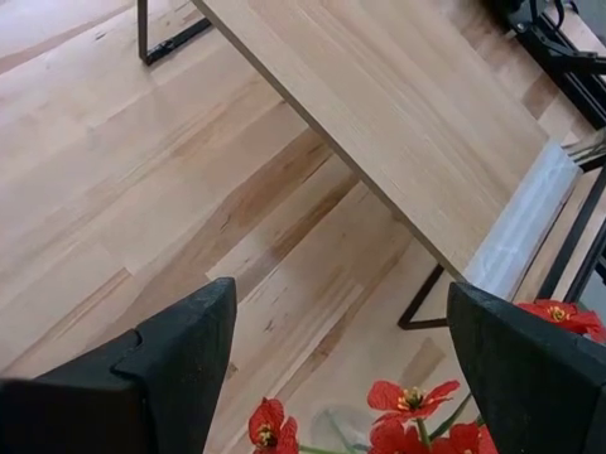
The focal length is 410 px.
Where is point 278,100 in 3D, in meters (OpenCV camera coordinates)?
(-0.028, -0.147, 0.475)

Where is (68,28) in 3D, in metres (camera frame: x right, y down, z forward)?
(-0.236, -0.200, 0.414)

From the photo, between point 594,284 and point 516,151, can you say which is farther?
point 594,284

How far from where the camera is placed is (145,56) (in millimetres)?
427

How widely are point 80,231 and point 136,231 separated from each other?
4.8 cm

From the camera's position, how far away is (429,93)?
35.7 centimetres

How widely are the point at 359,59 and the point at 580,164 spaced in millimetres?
256

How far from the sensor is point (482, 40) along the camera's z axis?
0.63m

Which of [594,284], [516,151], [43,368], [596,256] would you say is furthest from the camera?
[594,284]

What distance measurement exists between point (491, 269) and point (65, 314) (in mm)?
360

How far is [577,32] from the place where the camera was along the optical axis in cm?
70.1

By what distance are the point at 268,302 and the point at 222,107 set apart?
21.5 cm

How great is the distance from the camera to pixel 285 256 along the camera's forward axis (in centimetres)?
42.9

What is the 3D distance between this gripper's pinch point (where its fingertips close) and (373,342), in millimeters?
349

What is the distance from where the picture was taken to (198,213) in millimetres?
410

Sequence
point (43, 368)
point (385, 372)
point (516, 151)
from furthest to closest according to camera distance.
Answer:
point (385, 372)
point (516, 151)
point (43, 368)

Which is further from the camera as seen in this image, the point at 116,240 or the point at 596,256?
the point at 596,256

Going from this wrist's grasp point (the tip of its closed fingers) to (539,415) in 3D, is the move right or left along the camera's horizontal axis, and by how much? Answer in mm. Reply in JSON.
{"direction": "right", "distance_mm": 31}

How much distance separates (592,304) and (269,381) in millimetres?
1835

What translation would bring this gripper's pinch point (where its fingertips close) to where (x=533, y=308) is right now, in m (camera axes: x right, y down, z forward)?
(0.103, 0.021, 0.092)

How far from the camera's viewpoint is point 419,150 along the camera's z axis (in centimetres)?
33.7

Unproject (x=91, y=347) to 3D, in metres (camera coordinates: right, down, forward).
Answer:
(-0.180, 0.103, 0.349)

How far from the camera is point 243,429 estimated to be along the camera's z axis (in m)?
0.37

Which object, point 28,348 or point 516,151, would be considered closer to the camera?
point 28,348

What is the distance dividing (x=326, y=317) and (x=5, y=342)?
281mm

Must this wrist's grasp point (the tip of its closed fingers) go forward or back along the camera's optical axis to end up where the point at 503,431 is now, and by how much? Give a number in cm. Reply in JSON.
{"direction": "back", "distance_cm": 2.7}

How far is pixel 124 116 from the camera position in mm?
410
